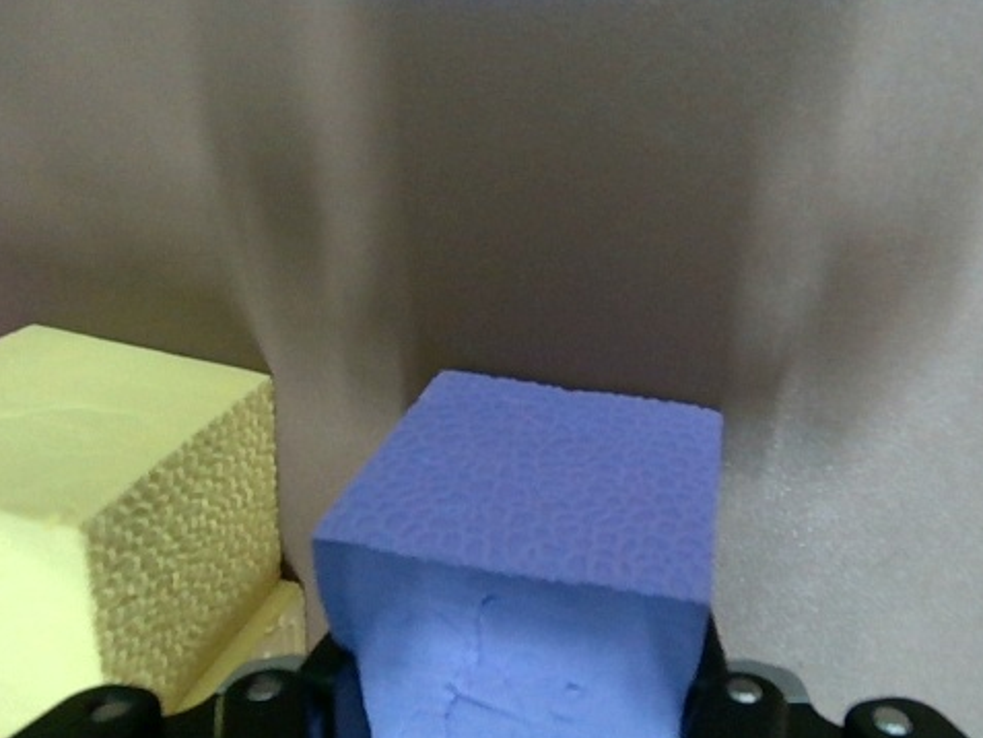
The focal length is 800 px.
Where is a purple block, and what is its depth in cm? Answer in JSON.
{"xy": [516, 555], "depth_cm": 11.7}
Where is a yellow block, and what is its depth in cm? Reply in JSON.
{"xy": [97, 508], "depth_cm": 13.4}
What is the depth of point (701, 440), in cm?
14.9
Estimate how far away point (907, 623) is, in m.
0.171
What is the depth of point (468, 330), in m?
0.166
